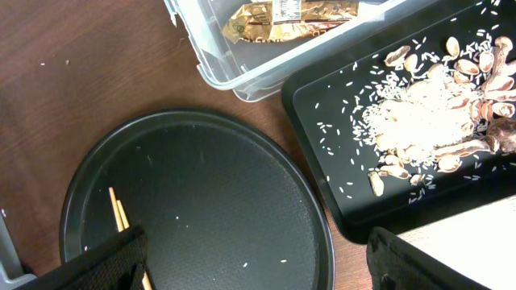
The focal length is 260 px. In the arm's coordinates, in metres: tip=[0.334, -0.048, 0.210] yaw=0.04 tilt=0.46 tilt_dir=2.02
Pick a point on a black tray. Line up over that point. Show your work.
Black tray: at (208, 184)
Going straight down, the gripper lands at: (292, 174)
Error right in the picture ≈ -0.104 m
Error up in the picture ≈ -0.017 m
Picture right, in the arm's axes = (cos(yaw), sin(yaw)) = (cos(0.04), sin(0.04)) = (0.999, 0.040)
Picture up, in the arm's axes = (-sin(yaw), cos(yaw)) = (-0.040, 0.999)
Move = error right × picture right + error up × picture up = -0.104 × (0.999, 0.040) + (-0.017) × (-0.040, 0.999) = (-0.103, -0.021) m
Target = tip + move = (0.334, -0.048) + (-0.103, -0.021) = (0.231, -0.069) m
Length of the move = √((-0.103)² + (-0.021)²) = 0.105 m
Already lined up (within 0.02 m)? 0.105 ≥ 0.02, so no
